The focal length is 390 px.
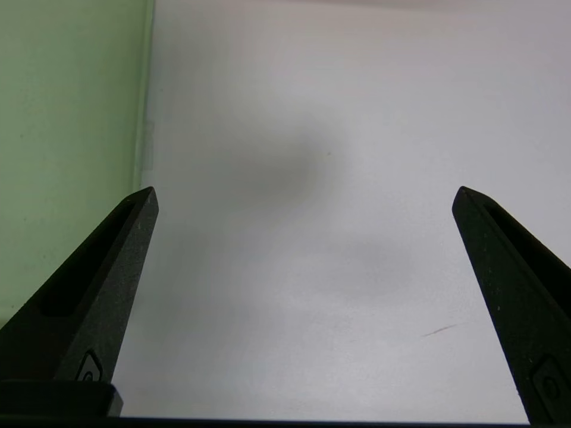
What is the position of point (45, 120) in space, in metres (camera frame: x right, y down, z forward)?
(-0.156, -0.061, 0.246)

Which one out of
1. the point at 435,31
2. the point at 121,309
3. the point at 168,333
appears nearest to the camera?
the point at 121,309

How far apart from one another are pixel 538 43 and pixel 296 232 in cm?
21.5

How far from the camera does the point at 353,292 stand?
0.254 metres

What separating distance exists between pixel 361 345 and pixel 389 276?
0.048 m

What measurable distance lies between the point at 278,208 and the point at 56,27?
0.189 metres

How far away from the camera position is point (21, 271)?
0.238 metres

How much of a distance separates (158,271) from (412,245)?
167mm

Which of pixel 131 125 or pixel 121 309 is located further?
pixel 131 125

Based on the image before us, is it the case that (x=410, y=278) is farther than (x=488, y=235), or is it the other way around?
(x=410, y=278)

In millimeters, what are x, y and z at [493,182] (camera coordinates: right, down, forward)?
(140, -21, 266)

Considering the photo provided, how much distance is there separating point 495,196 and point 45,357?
273 mm

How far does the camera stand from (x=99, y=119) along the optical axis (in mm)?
248

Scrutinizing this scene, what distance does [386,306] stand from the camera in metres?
0.255

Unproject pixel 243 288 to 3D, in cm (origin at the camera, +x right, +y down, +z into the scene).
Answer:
(-2.7, 4.8, 24.9)

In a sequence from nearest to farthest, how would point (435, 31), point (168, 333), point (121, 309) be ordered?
point (121, 309)
point (168, 333)
point (435, 31)

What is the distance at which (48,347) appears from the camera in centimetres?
6.9

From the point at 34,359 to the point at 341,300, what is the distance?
206mm

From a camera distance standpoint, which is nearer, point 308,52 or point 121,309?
point 121,309

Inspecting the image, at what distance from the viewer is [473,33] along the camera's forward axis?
27.3 cm

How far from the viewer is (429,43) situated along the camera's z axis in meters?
0.270

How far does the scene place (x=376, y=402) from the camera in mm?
250

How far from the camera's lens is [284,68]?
262mm
